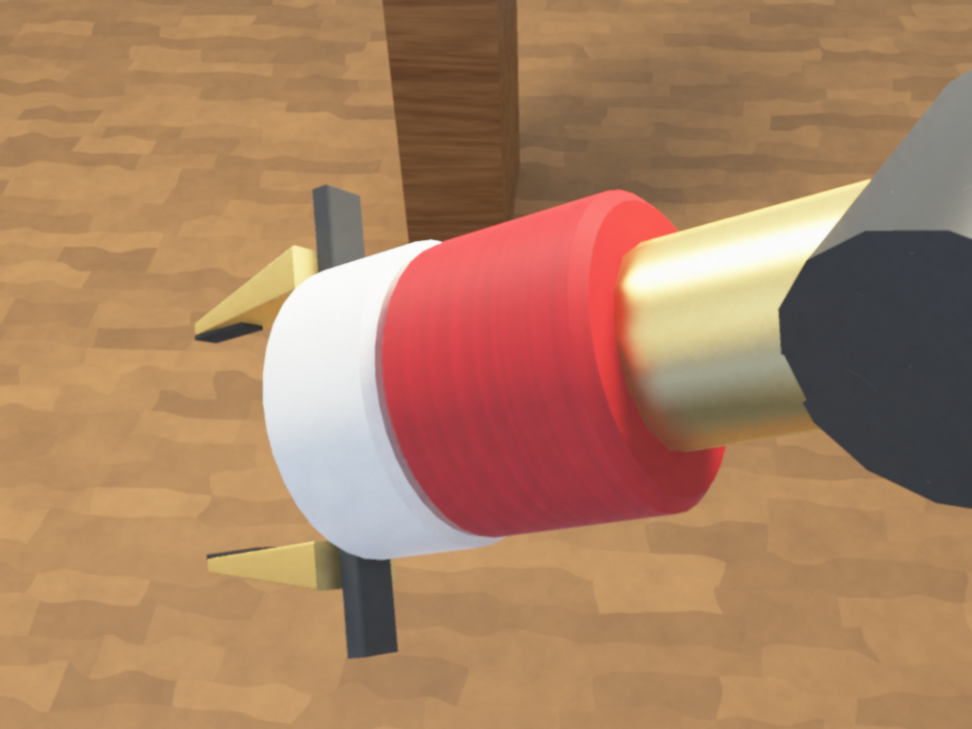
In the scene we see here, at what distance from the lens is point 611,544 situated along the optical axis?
1.609m

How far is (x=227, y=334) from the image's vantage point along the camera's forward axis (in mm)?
330

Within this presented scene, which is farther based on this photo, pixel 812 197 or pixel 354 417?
pixel 354 417

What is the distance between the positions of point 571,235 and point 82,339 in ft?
6.006

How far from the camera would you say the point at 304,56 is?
2.517 meters

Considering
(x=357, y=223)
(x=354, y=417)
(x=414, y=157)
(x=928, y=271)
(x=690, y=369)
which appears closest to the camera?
(x=928, y=271)

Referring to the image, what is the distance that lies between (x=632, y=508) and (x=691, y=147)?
6.822ft

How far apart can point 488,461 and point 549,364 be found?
27 millimetres

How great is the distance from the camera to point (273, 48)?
254.3cm

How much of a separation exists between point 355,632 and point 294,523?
4.588ft

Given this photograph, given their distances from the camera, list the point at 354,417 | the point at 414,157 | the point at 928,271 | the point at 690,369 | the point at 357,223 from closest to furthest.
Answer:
the point at 928,271 → the point at 690,369 → the point at 354,417 → the point at 357,223 → the point at 414,157

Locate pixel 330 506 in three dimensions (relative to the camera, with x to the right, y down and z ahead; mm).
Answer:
(-35, 32, 266)

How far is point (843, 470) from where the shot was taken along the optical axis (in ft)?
5.523

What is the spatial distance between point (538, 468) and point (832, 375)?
0.201 feet

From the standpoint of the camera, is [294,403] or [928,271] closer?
[928,271]

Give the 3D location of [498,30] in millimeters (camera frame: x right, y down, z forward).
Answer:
(19, -483, 1681)

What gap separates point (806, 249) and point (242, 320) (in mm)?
166

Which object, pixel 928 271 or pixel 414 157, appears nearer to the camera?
pixel 928 271

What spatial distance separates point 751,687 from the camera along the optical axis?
1452 millimetres

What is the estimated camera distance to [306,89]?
2426 millimetres

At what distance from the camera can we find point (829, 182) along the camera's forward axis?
2.148 m

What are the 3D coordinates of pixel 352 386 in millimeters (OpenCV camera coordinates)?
(-29, 5, 252)

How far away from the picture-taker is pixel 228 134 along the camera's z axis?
2.325 m
